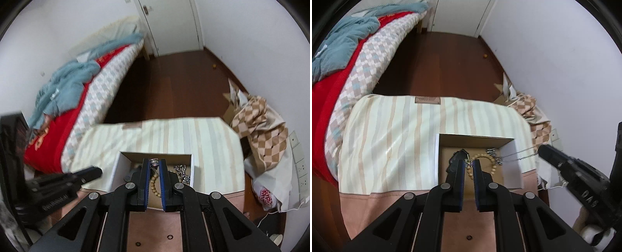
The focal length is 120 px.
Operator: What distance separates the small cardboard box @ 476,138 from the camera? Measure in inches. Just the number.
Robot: 9.9
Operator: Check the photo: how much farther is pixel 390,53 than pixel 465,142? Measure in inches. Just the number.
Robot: 5.3
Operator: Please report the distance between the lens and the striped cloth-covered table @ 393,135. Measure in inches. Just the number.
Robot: 9.7
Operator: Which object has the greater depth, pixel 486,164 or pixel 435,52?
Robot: pixel 435,52
